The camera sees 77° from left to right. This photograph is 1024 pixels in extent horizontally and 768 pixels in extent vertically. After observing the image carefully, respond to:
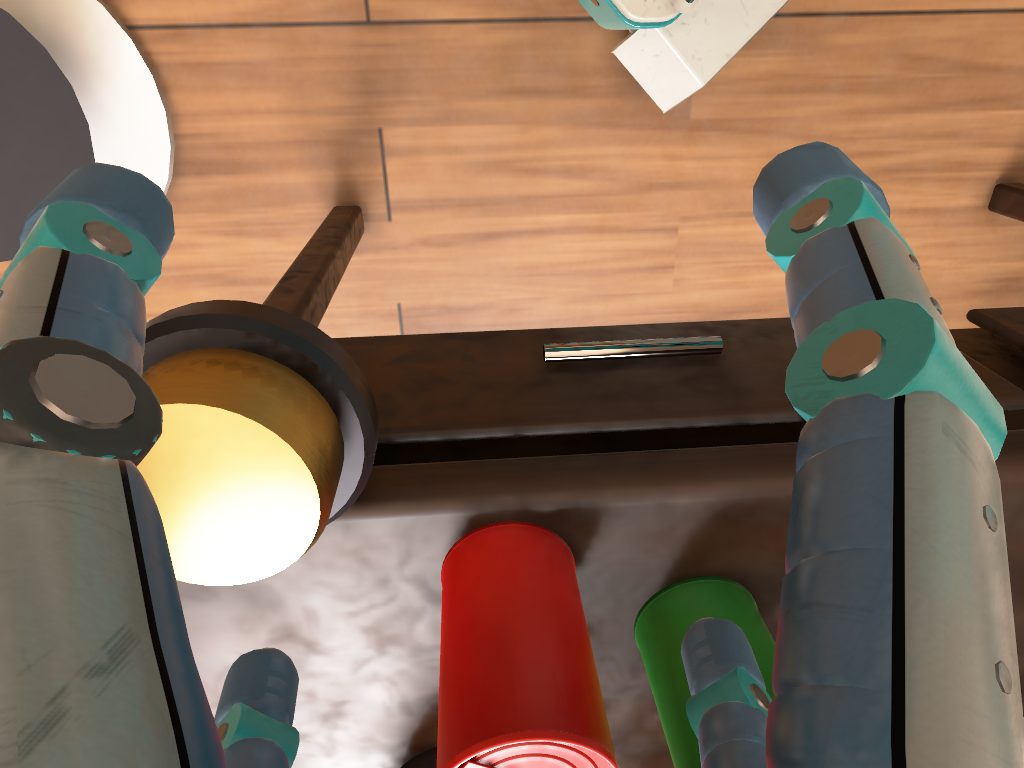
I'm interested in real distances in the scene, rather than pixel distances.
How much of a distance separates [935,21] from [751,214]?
33.9cm

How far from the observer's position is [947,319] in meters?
1.12

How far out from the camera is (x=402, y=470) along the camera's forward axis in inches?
12.51

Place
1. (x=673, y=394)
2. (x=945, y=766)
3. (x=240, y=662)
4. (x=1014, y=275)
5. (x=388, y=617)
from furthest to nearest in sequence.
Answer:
(x=1014, y=275), (x=673, y=394), (x=388, y=617), (x=240, y=662), (x=945, y=766)

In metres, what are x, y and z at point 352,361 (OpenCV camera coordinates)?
(-0.065, -0.009, 0.262)

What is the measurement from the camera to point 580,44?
877 mm

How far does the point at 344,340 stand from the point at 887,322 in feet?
1.35

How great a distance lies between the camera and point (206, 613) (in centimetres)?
32.4

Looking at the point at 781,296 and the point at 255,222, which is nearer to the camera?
the point at 255,222

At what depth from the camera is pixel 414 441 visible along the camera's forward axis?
34.5 cm

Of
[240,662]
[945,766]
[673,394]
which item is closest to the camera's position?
[945,766]

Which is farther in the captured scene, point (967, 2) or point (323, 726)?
point (967, 2)

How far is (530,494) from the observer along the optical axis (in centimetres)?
30.7

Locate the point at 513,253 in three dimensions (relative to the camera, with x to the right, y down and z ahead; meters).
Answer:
(0.002, -0.204, 1.008)

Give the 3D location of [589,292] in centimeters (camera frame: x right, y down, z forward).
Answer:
(12.6, -14.8, 104.8)

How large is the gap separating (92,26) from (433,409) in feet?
2.65

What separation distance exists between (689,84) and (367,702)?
762 mm

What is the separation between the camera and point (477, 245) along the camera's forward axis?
99.8 centimetres

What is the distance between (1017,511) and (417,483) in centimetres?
30.6

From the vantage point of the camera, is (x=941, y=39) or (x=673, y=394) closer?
(x=673, y=394)

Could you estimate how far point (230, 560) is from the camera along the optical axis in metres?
0.24

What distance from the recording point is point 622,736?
397 millimetres
